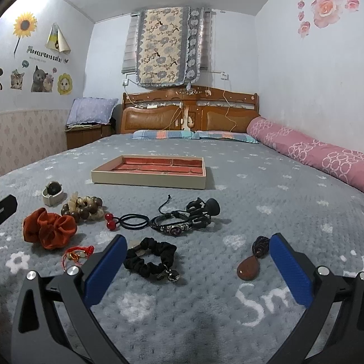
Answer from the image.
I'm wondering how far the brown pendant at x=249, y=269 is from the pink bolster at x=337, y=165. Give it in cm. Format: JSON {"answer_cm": 73.1}
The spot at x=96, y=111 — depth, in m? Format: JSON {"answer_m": 1.822}
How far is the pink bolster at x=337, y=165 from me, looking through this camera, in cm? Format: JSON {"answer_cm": 53.3}
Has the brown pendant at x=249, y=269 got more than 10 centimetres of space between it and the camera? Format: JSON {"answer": true}
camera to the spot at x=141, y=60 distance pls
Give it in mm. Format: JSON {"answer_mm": 1809}
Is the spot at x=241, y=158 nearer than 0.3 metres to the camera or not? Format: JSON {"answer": false}
